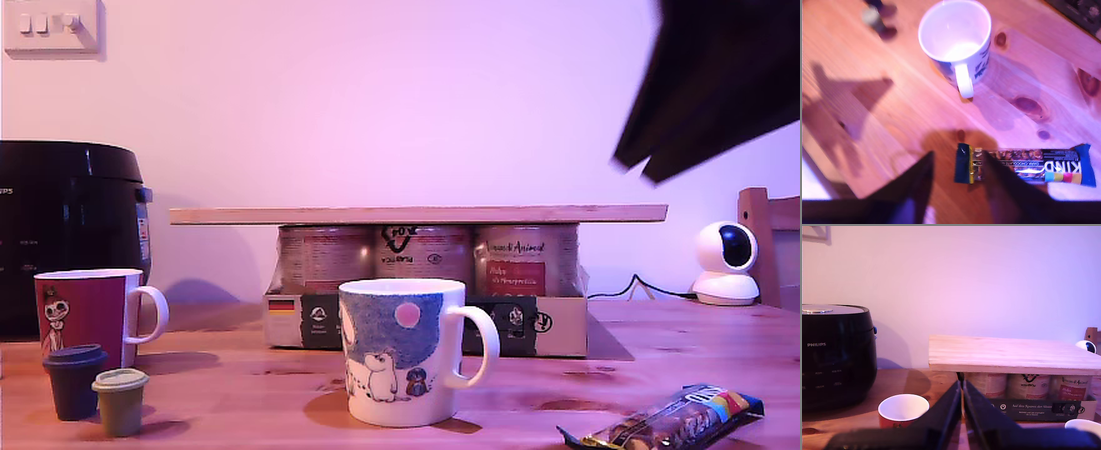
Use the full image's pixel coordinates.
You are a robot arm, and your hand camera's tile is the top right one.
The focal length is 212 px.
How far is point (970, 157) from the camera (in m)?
0.261
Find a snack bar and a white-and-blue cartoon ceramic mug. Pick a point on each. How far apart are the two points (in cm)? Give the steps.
Snack bar: pixel (1026, 164), depth ≈ 24.7 cm
White-and-blue cartoon ceramic mug: pixel (956, 39), depth ≈ 30.8 cm
Gap in the image plane ≈ 18.4 cm
Depth gap = 30.8 - 24.7 = 6.1 cm
Total distance = sqrt(gap in the image plane^2 + depth gap^2) = sqrt(18.4^2 + 6.1^2) = 19.4 cm
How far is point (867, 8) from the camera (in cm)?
39.3
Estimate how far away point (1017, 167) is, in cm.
24.7
